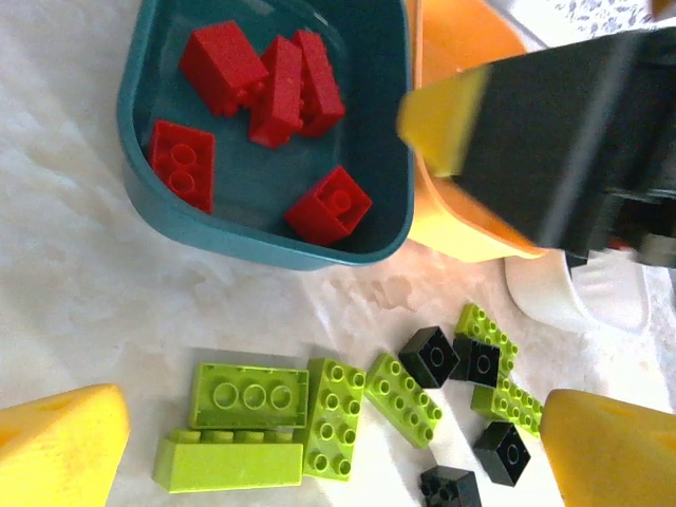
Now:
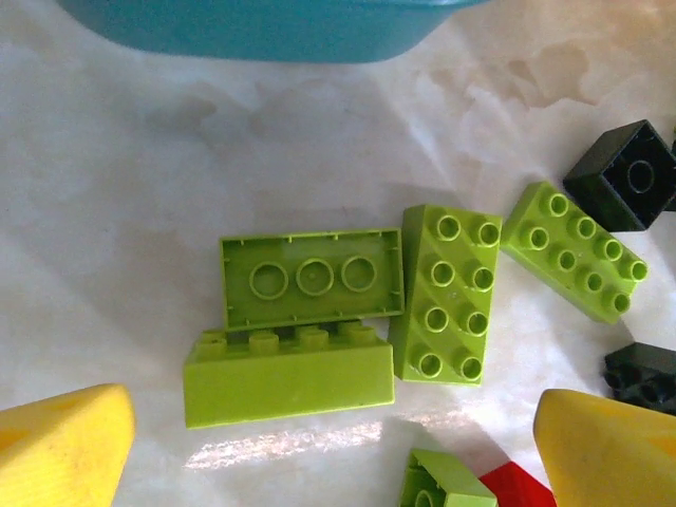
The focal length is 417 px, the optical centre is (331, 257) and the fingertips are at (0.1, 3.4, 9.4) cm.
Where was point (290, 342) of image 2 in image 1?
[237, 438]
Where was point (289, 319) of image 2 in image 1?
[235, 424]
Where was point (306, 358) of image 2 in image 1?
[251, 447]
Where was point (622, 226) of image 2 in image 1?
[428, 385]
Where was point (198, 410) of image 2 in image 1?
[179, 478]
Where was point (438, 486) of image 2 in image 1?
out of view
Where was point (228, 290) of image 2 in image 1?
[199, 399]
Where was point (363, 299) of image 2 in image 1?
[282, 415]
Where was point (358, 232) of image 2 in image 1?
[284, 370]
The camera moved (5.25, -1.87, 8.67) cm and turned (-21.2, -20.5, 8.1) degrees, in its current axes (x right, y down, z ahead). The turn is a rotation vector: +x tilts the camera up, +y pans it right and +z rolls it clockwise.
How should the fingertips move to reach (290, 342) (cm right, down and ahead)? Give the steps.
In image 1: (237, 438)
Lens distortion: small
Without the rotation = (237, 438) rotated by (21.2, 20.5, -8.1) degrees = (404, 272)
Shift in x = 404 - 290 = 114 px
Pixels from centre = 404 - 331 = 73 px
Depth = (focal length * move right - pixels from centre * move ahead) / shift = (417 * 5.25 - 73 * 8.67) / 114 = (2189.25 - 632.91) / 114 = 1556.34 / 114 = 13.7 cm
Right of the camera = (x - centre x) * depth / focal length = (290 - 331) * 13.7 / 417 = -1.3 cm
Down from the camera = (y - centre y) * depth / focal length = (342 - 257) * 13.7 / 417 = 2.8 cm
From the fingertips = (right, down, depth) - fingertips = (-1.3, 2.8, 13.7) - (0.1, 3.4, 9.4) = (-1.4, -0.6, 4.3) cm
Between the fingers? no
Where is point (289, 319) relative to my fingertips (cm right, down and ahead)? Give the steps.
In image 1: (235, 424)
Lens distortion: small
Without the rotation = (235, 424) rotated by (21.2, 20.5, -8.1) degrees = (401, 260)
Shift in x = 401 - 289 = 112 px
Pixels from centre = 401 - 331 = 70 px
Depth = (focal length * move right - pixels from centre * move ahead) / shift = (417 * 5.25 - 70 * 8.67) / 112 = (2189.25 - 606.9) / 112 = 1582.35 / 112 = 14.1 cm
Right of the camera = (x - centre x) * depth / focal length = (289 - 331) * 14.1 / 417 = -1.4 cm
Down from the camera = (y - centre y) * depth / focal length = (319 - 257) * 14.1 / 417 = 2.1 cm
From the fingertips = (right, down, depth) - fingertips = (-1.4, 2.1, 14.1) - (0.1, 3.4, 9.4) = (-1.5, -1.3, 4.7) cm
Between the fingers? no
